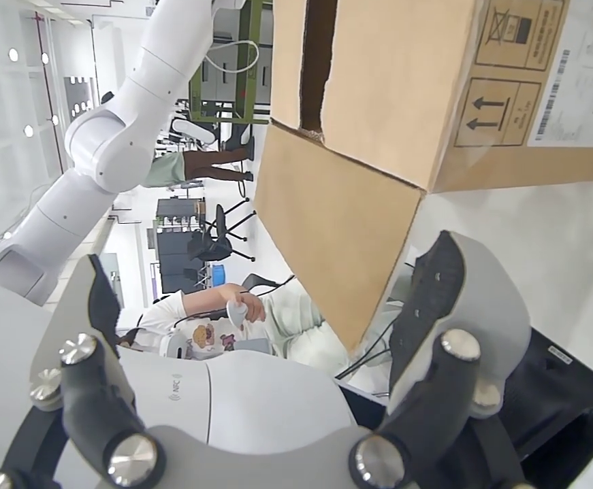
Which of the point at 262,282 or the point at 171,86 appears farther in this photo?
the point at 262,282

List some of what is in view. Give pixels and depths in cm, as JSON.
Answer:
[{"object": "box", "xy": [404, 28], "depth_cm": 17.3}]

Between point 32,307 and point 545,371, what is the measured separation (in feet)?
2.775

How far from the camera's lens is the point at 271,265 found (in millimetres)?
3160

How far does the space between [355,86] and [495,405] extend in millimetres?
205

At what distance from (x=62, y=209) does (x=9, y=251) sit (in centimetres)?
9.6

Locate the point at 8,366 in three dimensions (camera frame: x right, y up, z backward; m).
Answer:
(-0.285, -0.122, -0.290)

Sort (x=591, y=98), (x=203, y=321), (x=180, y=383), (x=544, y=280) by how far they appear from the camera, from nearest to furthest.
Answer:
1. (x=591, y=98)
2. (x=544, y=280)
3. (x=180, y=383)
4. (x=203, y=321)

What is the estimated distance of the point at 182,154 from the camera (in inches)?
121.77

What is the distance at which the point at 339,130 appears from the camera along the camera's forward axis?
0.247 metres

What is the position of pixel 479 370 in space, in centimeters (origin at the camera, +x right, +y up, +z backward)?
(4.5, -3.1, -8.2)

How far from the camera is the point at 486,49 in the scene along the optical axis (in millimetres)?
159

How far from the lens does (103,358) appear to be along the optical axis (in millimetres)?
75

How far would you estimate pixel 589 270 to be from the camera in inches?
9.92

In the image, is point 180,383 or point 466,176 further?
point 180,383

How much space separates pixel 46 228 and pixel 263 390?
38.1 cm

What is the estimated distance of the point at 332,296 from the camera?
0.265 metres

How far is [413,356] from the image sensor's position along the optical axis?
84mm
